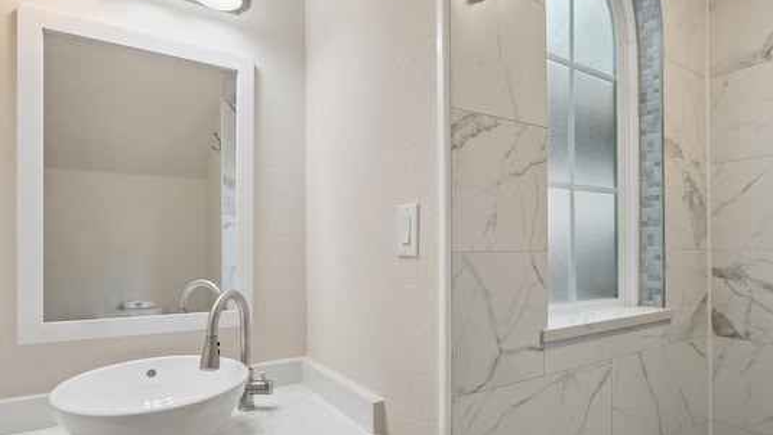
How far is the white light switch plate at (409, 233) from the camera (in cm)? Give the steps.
Endpoints: (408, 203), (407, 257)
Physical span: about 12.8 cm
Apparent span = sqrt((408 - 407)^2 + (257 - 203)^2) = 54 px
Focal length: about 400 px
Depth = focal length * physical span / apparent span = 400 * 12.8 / 54 = 94.8 cm
